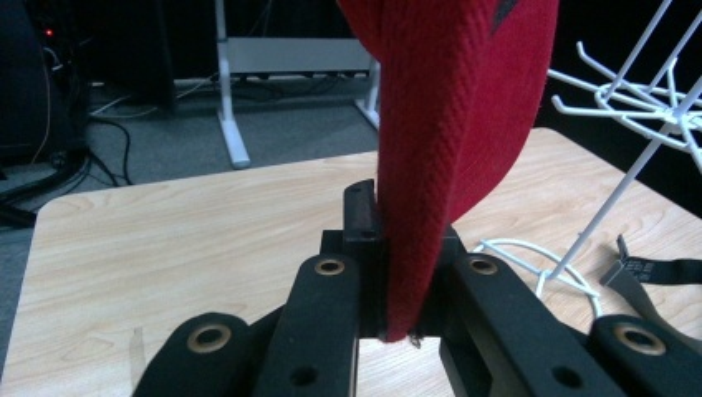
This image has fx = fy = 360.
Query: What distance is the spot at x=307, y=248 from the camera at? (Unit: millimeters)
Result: That's 369 mm.
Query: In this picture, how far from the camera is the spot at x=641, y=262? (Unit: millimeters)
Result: Somewhere near 393 mm.
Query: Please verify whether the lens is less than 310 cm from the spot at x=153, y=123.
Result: yep
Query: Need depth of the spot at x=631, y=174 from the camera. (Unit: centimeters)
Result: The depth is 26.3 cm.
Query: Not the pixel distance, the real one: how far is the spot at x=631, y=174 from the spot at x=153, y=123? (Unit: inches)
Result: 69.2 in
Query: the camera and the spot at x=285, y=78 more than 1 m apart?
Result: yep
